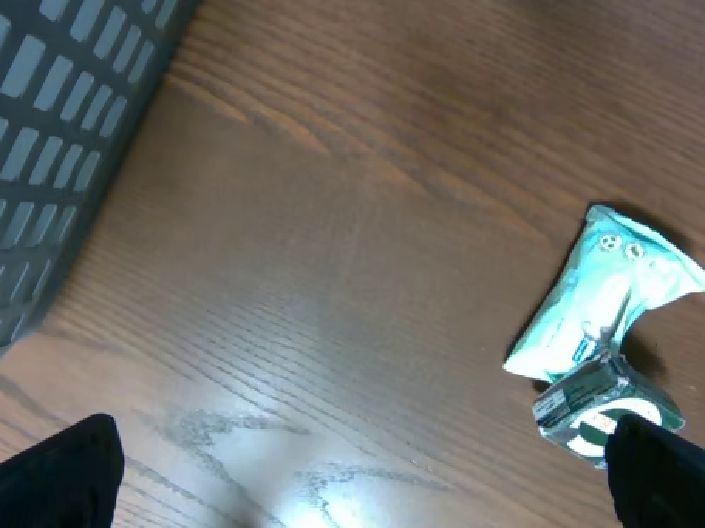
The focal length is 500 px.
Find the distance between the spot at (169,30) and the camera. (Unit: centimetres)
Close to 31.3 centimetres.
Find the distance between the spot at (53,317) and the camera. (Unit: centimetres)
Close to 34.7 centimetres.
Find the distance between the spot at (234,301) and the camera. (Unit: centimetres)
Close to 34.4 centimetres.
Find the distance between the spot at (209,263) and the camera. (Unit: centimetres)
Close to 34.4 centimetres.
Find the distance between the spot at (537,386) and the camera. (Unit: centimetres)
Close to 34.0 centimetres.
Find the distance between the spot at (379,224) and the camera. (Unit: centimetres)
Close to 34.0 centimetres.
